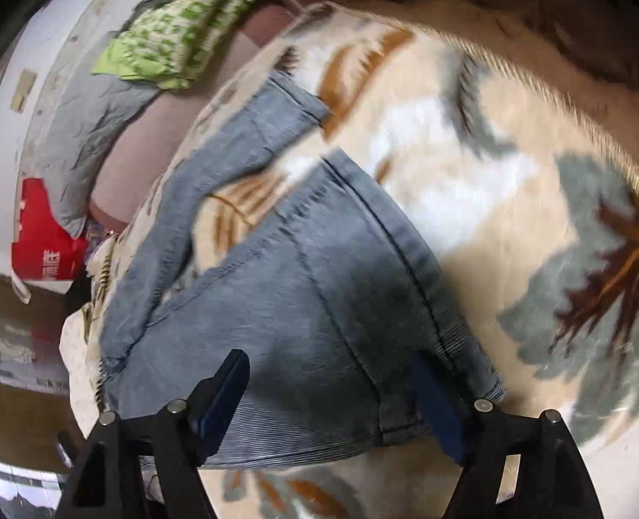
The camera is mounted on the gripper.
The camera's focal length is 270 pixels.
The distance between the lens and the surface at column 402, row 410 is 0.100 m.
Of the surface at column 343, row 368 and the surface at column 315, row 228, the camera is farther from the surface at column 315, row 228.
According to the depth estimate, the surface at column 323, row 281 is 0.146 m from the camera.
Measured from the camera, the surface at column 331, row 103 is 0.210 m away.
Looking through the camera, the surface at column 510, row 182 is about 0.105 m away.
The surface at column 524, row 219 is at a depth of 0.097 m.
